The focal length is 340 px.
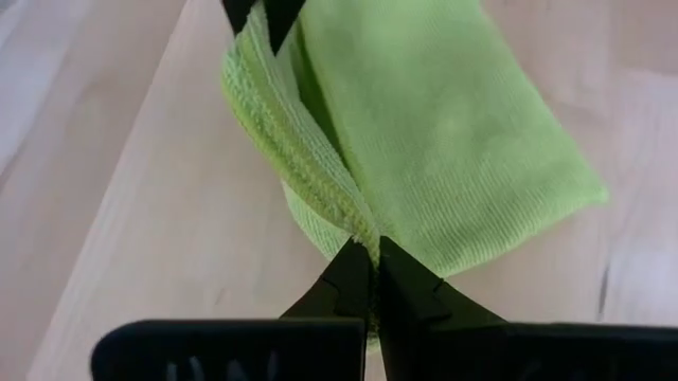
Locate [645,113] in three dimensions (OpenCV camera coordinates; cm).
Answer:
(16.3, -4.3, 18.2)

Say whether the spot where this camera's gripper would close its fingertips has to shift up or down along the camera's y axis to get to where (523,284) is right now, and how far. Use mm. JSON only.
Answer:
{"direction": "down", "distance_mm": 23}

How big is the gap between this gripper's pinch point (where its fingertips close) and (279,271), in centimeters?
6.4

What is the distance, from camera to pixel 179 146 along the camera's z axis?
0.561 ft

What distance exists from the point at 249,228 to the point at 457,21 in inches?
6.03

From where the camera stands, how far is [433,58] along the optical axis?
177 mm

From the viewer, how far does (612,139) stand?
0.584 ft

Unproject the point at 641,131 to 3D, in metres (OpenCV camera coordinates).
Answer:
(0.158, -0.033, 0.179)

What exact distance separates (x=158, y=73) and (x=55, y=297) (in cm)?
11.8

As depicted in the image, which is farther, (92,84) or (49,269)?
(92,84)

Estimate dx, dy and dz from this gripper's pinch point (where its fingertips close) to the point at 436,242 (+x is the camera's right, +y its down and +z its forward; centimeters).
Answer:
(3.3, 0.3, 4.4)

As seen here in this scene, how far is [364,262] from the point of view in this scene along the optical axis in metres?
0.082

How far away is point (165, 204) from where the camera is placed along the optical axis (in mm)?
164

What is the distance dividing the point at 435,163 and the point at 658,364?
0.434 ft

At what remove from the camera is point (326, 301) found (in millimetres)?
64

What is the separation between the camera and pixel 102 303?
0.153 meters

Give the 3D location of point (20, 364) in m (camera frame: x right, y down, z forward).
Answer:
(-0.138, 0.073, 0.146)

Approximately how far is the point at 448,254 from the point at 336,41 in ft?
0.388

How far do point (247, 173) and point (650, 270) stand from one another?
0.656 feet

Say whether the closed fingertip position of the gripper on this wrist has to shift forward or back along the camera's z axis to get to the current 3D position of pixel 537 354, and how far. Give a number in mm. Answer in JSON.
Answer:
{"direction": "back", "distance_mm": 74}

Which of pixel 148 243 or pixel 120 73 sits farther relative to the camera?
pixel 120 73

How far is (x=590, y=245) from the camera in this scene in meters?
0.164

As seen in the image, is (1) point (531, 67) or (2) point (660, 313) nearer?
(2) point (660, 313)

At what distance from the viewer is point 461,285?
0.157 metres

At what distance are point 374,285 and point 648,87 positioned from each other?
0.678ft
